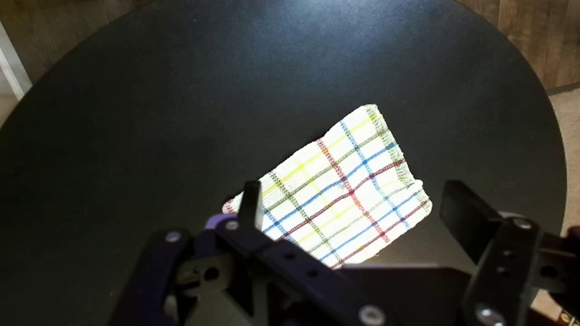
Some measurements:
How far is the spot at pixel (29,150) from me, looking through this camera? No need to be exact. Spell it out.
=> forty-three centimetres
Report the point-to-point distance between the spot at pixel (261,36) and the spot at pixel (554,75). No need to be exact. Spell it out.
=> one hundred seventy-one centimetres
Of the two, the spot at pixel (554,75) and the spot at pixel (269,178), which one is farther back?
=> the spot at pixel (554,75)
